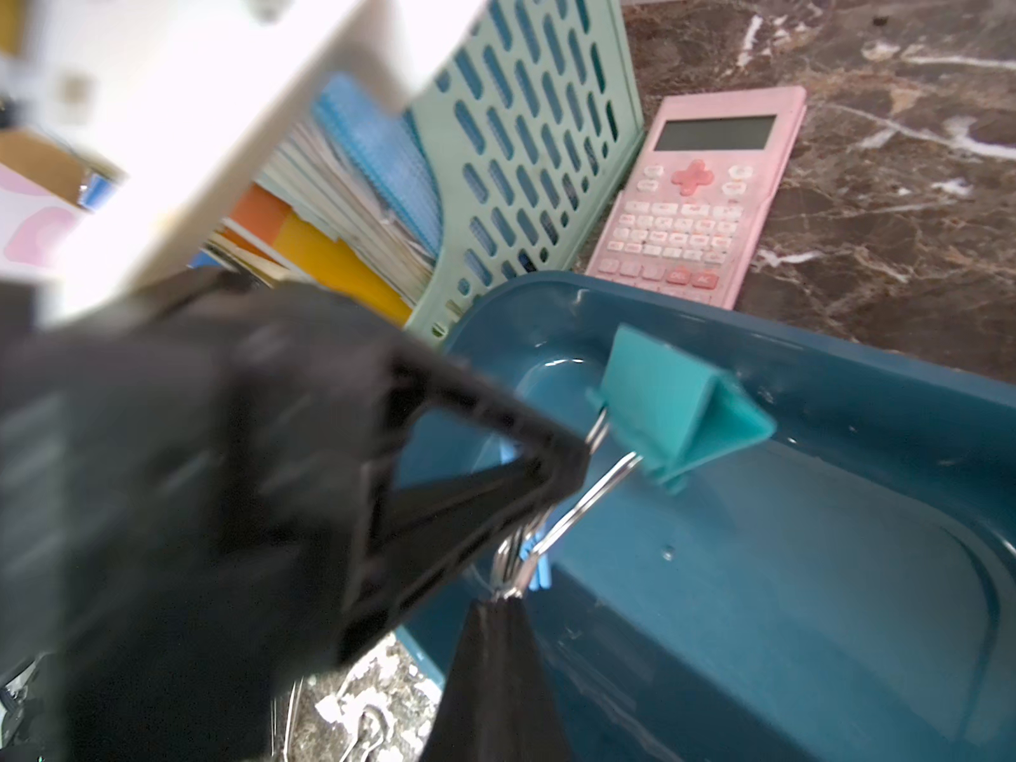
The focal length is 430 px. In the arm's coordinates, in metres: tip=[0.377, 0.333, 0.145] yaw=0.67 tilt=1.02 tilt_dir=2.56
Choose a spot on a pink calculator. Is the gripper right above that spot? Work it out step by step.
Pink calculator: at (685, 223)
Going straight down, the gripper lands at: (617, 623)
Offset right in the picture ≈ 0.065 m
Offset up in the picture ≈ 0.181 m
Picture right, in the arm's axes = (cos(yaw), sin(yaw)) = (cos(0.67), sin(0.67)) = (0.784, 0.621)
Picture up, in the arm's axes = (-sin(yaw), cos(yaw)) = (-0.621, 0.784)
Move = offset right * picture right + offset up * picture up = 0.065 * (0.784, 0.621) + 0.181 * (-0.621, 0.784) = (-0.061, 0.182) m
New position = tip + move = (0.377, 0.333) + (-0.061, 0.182) = (0.316, 0.515) m
Length of the move = sqrt((-0.061)^2 + 0.182^2) = 0.192 m
Lined up (within 0.02 m)? 0.192 >= 0.02, so no
